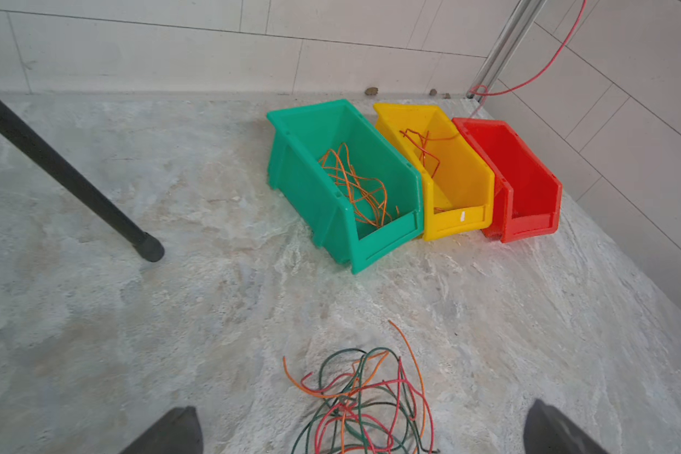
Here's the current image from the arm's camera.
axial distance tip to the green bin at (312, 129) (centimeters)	37.4
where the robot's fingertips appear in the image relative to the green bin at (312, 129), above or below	below
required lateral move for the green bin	left
